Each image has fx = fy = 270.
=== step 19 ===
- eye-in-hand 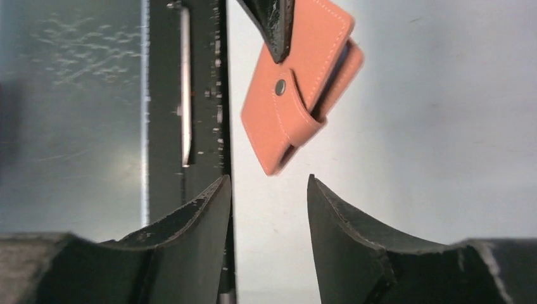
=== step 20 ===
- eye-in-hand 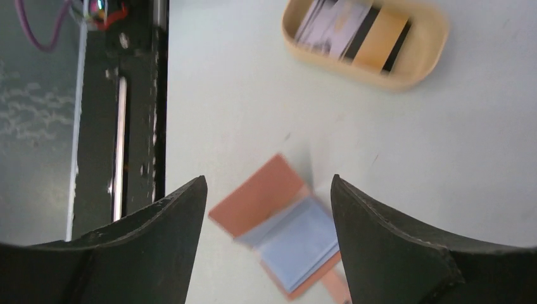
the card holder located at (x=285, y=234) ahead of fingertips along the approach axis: 2.0 in
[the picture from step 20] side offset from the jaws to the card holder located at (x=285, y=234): Right: 0.8 in
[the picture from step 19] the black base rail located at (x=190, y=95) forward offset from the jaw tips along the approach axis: 9.0 in
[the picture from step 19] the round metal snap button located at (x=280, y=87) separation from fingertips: 2.3 in
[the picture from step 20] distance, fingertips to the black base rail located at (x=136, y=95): 12.8 in
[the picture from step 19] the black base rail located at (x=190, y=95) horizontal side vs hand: Left
